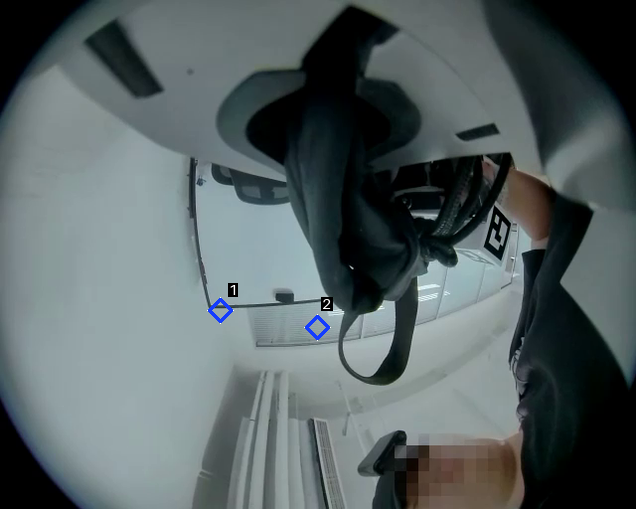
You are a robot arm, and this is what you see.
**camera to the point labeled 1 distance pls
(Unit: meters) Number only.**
1.22

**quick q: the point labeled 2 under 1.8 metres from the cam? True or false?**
True.

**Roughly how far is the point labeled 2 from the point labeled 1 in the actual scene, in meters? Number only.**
0.96

